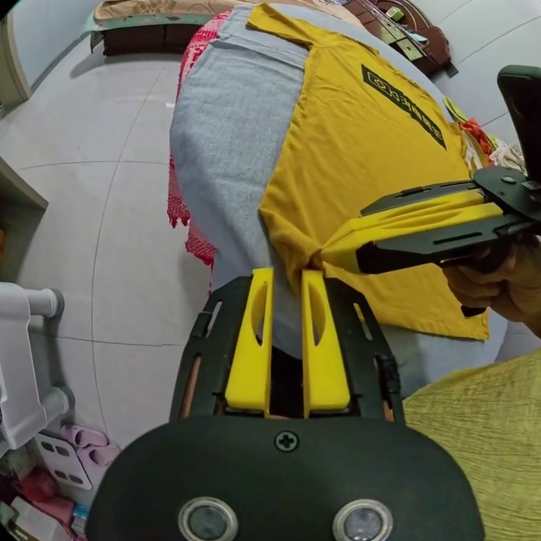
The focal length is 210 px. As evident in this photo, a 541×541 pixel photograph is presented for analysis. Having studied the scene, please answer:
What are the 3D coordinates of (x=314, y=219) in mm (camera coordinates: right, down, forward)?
(44, -53, 212)

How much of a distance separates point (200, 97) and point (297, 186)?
0.526 feet

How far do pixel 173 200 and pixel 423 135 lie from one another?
0.578 m

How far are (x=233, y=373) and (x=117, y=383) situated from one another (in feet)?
3.507

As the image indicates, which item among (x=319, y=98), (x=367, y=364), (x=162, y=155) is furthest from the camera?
(x=162, y=155)

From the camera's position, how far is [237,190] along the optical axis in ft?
0.631

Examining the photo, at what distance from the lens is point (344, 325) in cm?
8.4

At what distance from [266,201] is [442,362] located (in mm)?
367

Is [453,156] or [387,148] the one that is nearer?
[387,148]

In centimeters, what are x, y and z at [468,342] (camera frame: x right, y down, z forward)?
(40.4, 14.6, 30.2)

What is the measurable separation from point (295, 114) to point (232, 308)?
258mm

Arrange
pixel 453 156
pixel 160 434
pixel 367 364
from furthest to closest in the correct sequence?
pixel 453 156 > pixel 367 364 > pixel 160 434

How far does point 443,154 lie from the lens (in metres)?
0.392

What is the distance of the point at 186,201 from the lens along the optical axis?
0.741 feet

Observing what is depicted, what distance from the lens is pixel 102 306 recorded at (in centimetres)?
78.0

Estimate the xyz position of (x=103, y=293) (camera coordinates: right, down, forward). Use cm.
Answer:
(-74.8, 9.7, 78.9)

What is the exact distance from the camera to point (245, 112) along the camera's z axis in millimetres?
212

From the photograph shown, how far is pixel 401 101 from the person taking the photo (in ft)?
1.205

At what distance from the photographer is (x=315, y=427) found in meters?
0.047

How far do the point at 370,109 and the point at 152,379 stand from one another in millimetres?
1163

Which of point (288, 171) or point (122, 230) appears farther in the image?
point (122, 230)

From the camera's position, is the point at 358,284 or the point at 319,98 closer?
the point at 358,284

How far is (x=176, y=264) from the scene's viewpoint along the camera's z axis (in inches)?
35.89
